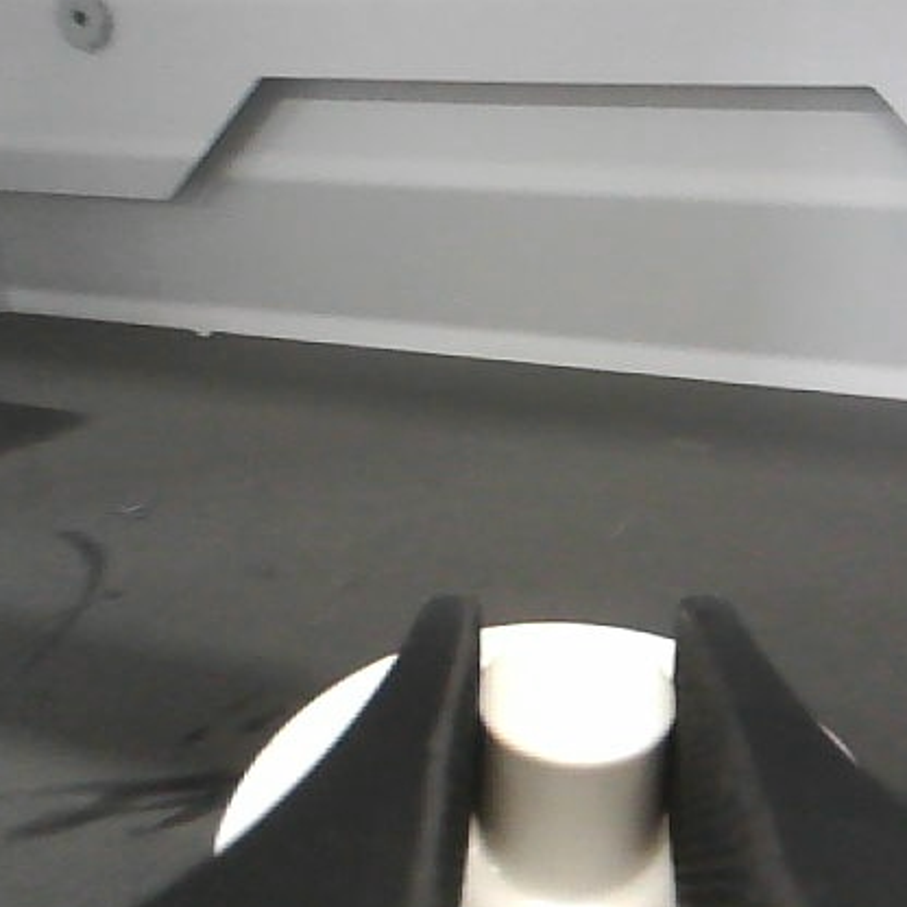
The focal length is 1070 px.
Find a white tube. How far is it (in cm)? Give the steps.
Location: (578, 718)
Endpoints: (573, 899), (577, 640)
Size in the image = sqrt((577 - 573)^2 + (899 - 640)^2) = 259 px
Real size ≈ 2.6 cm
Depth = focal length * real size / size in the image = 1070 * 2.6 / 259 = 10.7 cm
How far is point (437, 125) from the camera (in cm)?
90.6
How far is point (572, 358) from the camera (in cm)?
93.7
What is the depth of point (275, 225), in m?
0.991
